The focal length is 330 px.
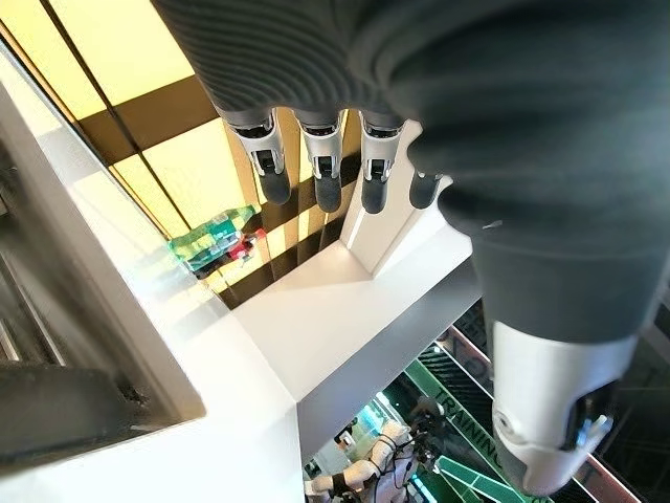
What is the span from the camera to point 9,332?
6.73 inches

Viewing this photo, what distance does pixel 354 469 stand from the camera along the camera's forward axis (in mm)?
913

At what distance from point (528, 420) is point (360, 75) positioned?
8.4 centimetres

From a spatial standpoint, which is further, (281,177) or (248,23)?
(281,177)

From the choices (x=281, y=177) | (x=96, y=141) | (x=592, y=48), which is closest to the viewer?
(x=592, y=48)

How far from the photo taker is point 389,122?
4.26 inches

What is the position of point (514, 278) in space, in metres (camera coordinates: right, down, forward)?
(0.032, 0.001, 0.062)

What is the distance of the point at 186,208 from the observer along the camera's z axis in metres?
0.797

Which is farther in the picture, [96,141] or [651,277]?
[96,141]

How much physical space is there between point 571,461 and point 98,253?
0.784 ft

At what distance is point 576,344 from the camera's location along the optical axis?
6.2 cm

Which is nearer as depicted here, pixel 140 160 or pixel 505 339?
pixel 505 339

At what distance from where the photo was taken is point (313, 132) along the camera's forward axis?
13.0cm

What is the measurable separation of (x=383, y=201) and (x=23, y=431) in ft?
0.544

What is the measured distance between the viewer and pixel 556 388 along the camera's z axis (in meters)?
0.069

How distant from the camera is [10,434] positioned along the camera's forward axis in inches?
3.34

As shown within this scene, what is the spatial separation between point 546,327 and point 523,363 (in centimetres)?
1.2

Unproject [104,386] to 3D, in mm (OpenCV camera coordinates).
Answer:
(-108, 51, 147)

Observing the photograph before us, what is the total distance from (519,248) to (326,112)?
0.190 feet

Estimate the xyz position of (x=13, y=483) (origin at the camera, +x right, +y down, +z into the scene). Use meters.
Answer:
(-0.047, 0.030, 0.045)

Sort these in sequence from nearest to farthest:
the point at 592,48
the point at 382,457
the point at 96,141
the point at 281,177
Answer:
the point at 592,48 → the point at 281,177 → the point at 96,141 → the point at 382,457

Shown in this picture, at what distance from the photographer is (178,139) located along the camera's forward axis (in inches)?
25.05

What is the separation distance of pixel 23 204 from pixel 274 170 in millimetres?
165
